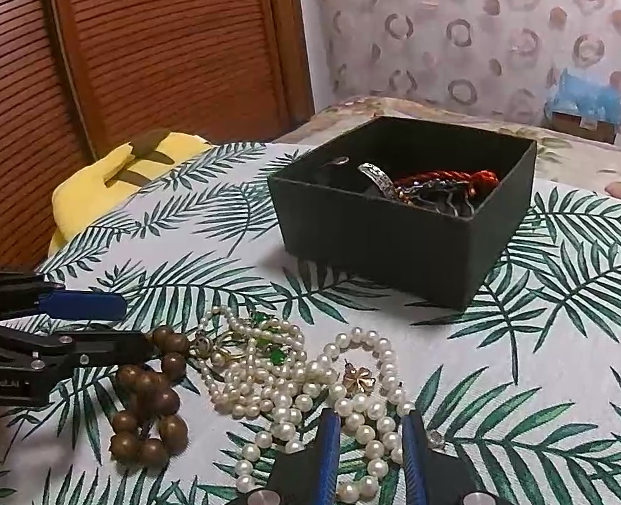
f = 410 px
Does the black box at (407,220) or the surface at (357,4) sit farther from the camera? The surface at (357,4)
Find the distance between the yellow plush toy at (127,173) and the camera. 718 mm
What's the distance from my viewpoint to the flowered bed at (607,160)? 955 mm
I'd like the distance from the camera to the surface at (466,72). 1841 mm
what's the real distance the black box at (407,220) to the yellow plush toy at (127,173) 672 mm
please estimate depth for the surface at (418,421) 105 mm
